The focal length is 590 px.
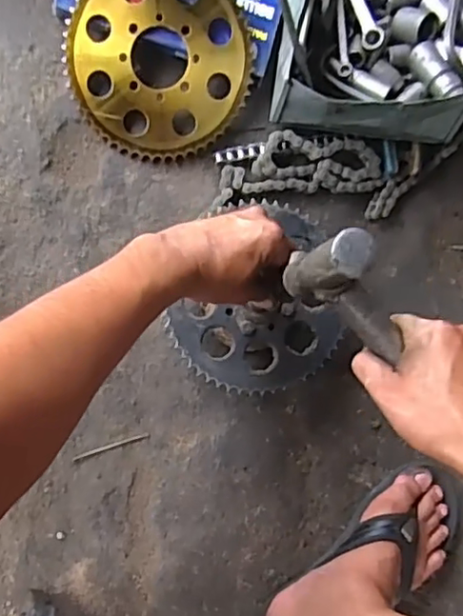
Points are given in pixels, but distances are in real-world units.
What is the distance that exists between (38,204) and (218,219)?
261 mm

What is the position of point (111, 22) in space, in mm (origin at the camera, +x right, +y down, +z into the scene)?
(-133, -306, 677)

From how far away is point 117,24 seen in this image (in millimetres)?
679

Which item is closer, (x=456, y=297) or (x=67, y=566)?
(x=67, y=566)

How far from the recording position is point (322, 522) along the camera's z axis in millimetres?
691

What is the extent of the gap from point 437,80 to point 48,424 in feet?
1.95

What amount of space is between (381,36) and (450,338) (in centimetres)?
44.9

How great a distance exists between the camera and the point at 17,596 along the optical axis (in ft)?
1.96

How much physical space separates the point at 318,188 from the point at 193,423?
12.31 inches

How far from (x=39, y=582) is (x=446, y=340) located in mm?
498

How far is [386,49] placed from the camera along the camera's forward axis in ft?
2.44

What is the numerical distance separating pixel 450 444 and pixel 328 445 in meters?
0.32

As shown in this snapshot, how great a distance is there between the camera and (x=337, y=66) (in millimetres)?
726

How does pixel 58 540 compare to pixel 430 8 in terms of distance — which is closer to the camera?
pixel 58 540

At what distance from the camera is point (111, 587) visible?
63.1 cm

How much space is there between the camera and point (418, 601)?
0.69 m

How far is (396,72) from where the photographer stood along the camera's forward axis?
2.384 ft

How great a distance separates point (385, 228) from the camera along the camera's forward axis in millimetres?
755

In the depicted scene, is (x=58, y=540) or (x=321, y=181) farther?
(x=321, y=181)

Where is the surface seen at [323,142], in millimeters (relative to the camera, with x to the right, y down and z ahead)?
(103, -188, 733)

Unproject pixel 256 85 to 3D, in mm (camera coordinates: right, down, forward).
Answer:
(25, -249, 716)
